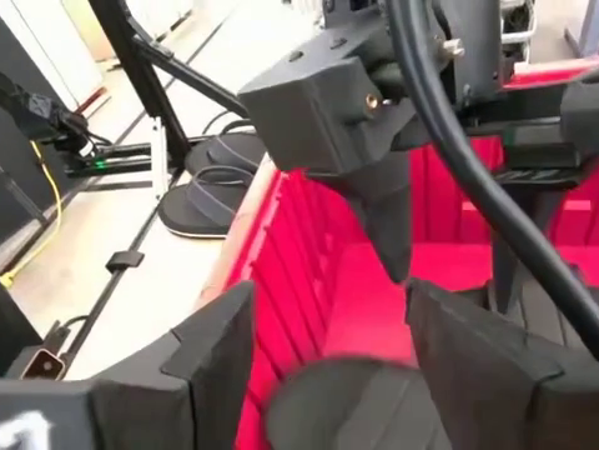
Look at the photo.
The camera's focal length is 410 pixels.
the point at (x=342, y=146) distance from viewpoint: 12.9cm.
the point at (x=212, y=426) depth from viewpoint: 6.7cm.
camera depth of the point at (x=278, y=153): 14.3cm.
